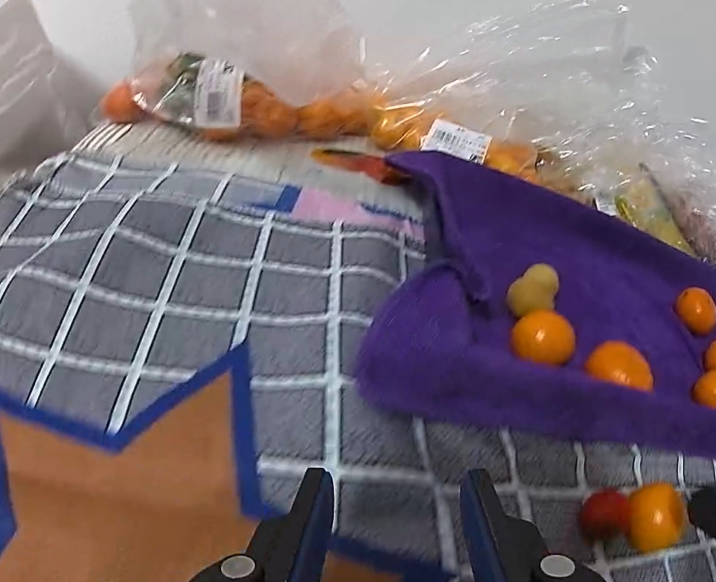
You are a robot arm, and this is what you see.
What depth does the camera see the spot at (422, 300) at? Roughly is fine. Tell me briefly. Maybe 19 cm.
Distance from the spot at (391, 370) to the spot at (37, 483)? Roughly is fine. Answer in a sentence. It comes to 15 cm.
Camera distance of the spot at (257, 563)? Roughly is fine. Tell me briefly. Close to 7 cm.
